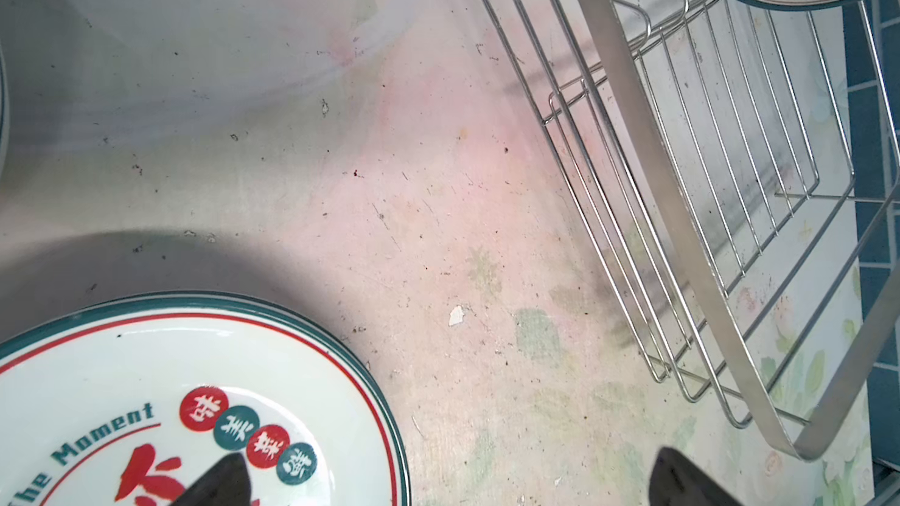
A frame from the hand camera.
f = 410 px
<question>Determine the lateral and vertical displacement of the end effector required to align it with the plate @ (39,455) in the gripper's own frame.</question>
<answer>Left 15cm, then down 5cm</answer>
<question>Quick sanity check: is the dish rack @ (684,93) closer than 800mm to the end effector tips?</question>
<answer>Yep</answer>
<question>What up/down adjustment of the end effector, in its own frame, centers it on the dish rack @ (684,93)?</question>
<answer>Up 3cm</answer>
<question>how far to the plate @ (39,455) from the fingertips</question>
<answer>17cm</answer>
